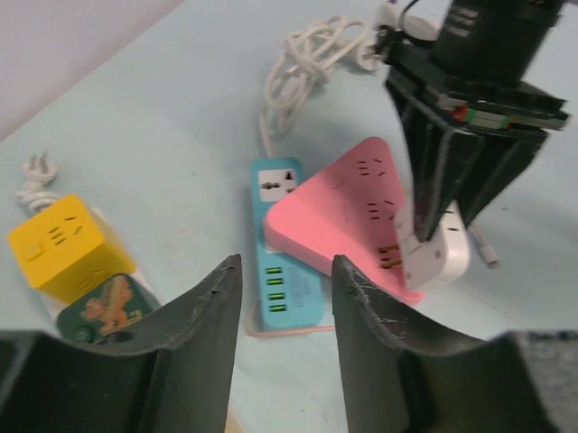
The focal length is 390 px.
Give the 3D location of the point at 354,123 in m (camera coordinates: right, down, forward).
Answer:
(0.073, -0.104, 0.431)

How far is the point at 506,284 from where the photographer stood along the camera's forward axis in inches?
13.05

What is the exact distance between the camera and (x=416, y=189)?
258 millimetres

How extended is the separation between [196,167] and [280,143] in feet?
0.311

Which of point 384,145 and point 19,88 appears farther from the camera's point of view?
point 19,88

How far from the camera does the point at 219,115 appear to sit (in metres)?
0.455

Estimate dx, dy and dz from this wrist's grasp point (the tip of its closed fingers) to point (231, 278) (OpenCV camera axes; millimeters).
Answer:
(-17, 0, -27)

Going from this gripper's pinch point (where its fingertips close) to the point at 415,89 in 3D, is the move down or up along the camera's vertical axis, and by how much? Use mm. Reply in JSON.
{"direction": "up", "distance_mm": 99}

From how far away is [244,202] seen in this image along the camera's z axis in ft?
1.293

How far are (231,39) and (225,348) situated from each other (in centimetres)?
49.5

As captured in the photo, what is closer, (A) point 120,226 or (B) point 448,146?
(B) point 448,146

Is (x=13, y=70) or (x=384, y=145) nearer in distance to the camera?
(x=384, y=145)

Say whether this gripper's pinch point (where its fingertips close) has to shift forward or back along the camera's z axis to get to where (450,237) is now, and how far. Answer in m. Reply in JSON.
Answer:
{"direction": "forward", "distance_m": 0.089}

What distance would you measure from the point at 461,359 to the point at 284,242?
0.266m

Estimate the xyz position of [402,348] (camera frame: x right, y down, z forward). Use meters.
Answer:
(0.018, 0.021, 0.062)

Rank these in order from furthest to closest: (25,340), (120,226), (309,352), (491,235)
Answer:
1. (120,226)
2. (491,235)
3. (309,352)
4. (25,340)

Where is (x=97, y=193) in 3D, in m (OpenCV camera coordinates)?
(-0.205, -0.025, 0.415)

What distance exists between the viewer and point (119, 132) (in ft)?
1.493

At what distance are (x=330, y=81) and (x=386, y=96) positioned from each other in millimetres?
69

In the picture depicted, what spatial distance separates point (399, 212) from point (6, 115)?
467 millimetres

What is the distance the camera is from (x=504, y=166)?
224 millimetres

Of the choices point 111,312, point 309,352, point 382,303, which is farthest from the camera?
point 309,352

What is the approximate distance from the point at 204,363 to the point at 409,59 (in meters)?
0.227

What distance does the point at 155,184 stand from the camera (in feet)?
1.359

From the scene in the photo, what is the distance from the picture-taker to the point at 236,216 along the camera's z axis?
0.387 metres

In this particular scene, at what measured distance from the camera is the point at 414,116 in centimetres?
25.8

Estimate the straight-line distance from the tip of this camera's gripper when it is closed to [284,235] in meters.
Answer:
0.152
